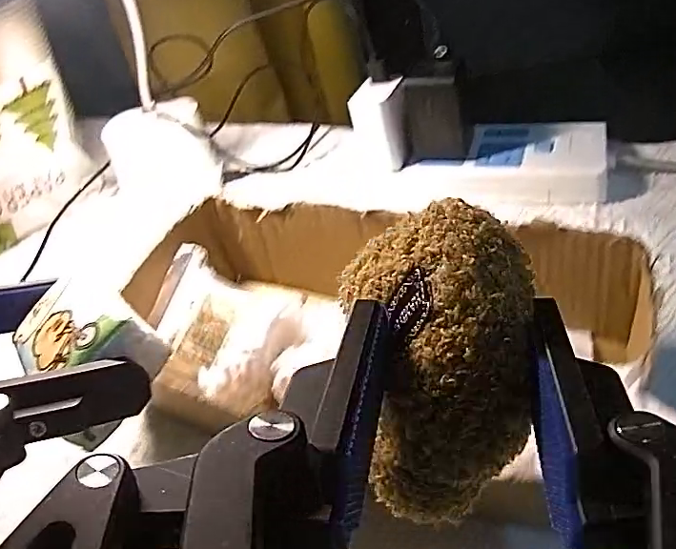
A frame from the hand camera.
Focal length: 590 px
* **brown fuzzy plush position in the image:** (x=450, y=356)
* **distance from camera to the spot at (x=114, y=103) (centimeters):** 69.5
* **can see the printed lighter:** no
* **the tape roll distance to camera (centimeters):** not visible
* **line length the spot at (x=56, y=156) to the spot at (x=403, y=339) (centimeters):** 46.6
